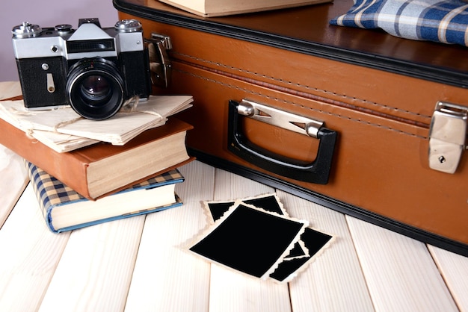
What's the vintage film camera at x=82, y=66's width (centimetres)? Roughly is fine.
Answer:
14 centimetres
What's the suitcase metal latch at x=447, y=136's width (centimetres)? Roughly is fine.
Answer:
3 centimetres
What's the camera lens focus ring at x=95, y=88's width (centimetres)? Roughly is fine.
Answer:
6 centimetres
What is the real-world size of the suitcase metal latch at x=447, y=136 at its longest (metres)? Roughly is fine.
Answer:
0.06 metres
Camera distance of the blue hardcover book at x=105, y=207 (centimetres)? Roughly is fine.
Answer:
76 centimetres
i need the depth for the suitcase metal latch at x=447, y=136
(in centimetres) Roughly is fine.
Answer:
70 centimetres
